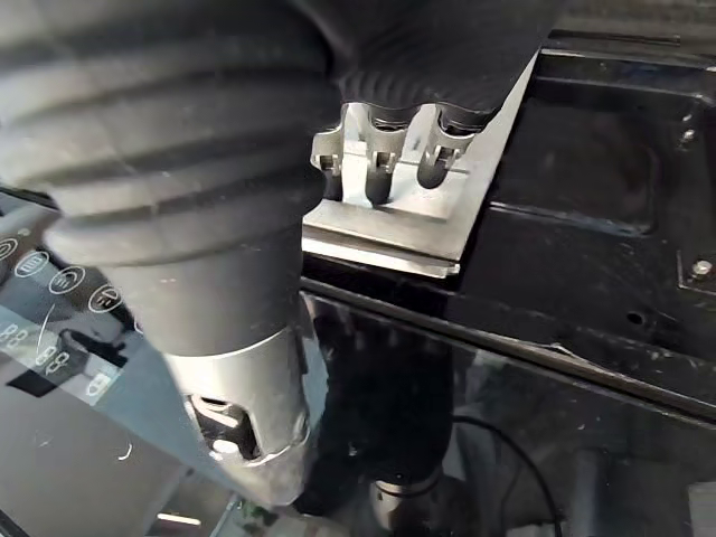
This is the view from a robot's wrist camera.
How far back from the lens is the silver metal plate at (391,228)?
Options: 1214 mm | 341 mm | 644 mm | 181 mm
181 mm
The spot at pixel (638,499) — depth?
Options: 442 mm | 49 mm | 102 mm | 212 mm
102 mm
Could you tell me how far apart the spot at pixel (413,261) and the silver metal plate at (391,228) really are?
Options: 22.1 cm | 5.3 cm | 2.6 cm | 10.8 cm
2.6 cm
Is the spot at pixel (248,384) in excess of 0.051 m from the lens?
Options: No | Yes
Yes
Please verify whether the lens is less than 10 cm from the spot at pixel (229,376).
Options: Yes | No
Yes
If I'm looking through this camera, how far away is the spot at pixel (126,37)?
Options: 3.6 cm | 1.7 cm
3.6 cm
